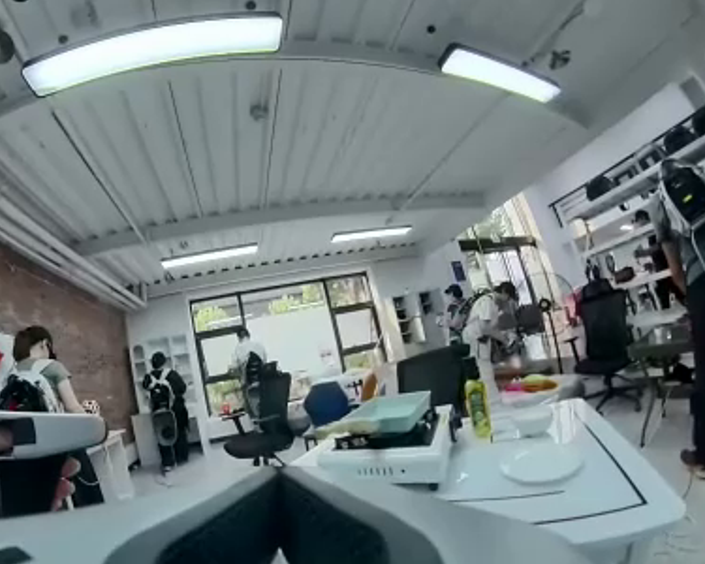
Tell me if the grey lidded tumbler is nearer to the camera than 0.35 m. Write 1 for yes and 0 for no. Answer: I can't answer that: there isn't a grey lidded tumbler in the photo.
Along the viewing direction, how far away is point x=322, y=363? Give it in metres. Answer in a sentence. Answer: Point x=322, y=363 is at a depth of 4.34 m.
Point to the stove. Answer: x=391, y=454
In terms of depth, which comes first from the camera: point x=508, y=247 or point x=380, y=296? Answer in a sentence. Answer: Between point x=508, y=247 and point x=380, y=296, the one that comes first in depth is point x=380, y=296.
